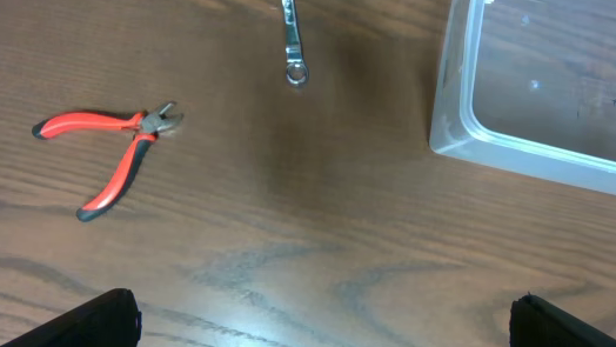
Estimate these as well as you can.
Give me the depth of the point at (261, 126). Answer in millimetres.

The point at (261, 126) sits about 315 millimetres away.

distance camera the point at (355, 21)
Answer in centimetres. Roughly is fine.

Estimated at 33 centimetres.

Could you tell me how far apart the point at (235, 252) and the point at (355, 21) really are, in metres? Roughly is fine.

Around 0.22 metres, point to point.

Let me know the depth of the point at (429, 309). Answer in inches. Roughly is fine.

Depth: 12 inches.

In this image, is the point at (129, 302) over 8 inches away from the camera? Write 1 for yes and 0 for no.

0

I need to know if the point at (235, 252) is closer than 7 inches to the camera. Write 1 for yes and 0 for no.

0

